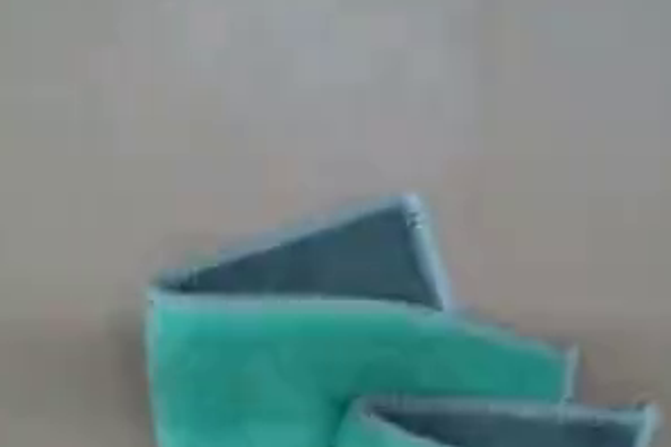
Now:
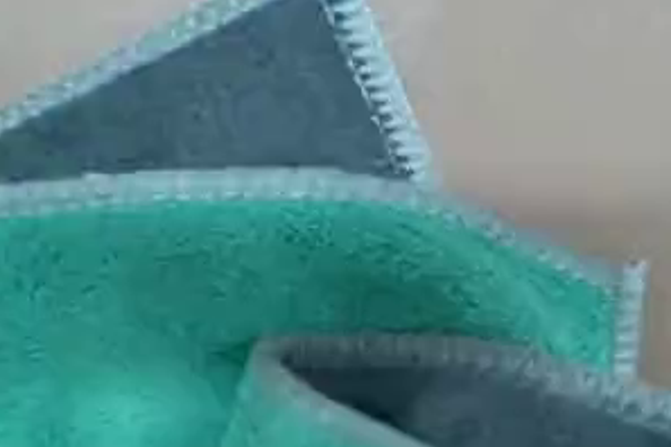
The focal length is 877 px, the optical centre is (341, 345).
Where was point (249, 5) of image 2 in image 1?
[363, 212]
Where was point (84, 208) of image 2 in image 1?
[268, 312]
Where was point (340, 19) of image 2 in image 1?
[413, 224]
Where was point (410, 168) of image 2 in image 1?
[442, 306]
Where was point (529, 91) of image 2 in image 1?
[512, 271]
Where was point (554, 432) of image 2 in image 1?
out of view
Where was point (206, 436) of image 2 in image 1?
[316, 443]
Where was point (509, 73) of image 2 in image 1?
[501, 260]
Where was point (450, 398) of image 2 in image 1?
[453, 436]
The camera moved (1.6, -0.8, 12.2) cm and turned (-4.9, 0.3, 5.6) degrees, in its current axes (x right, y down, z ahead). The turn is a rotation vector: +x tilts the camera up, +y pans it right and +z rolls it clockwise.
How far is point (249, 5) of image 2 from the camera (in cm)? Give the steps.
Same point in image 1: (363, 212)
Lens distortion: small
With the camera's turn undone = (363, 212) rotated by (4.9, -0.3, -5.6) degrees = (342, 133)
Disparity in y = 133 - 5 = 128 px
Pixels from centre = 133 - 345 = -212 px
Depth = (focal length * move down - pixels from centre * move ahead) / disparity = (877 * (-0.8) - (-212) * 12.2) / 128 = (-701.6 - (-2586.4)) / 128 = 1884.8 / 128 = 14.7 cm
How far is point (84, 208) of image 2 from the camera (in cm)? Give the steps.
Same point in image 1: (268, 312)
Lens distortion: small
With the camera's turn undone = (268, 312) rotated by (4.9, -0.3, -5.6) degrees = (256, 244)
Disparity in x = 256 - 84 = 172 px
Pixels from centre = 256 - 341 = -85 px
Depth = (focal length * move right - pixels from centre * move ahead) / disparity = (877 * 1.6 - (-85) * 12.2) / 172 = (1403.2 - (-1037)) / 172 = 2440.2 / 172 = 14.2 cm
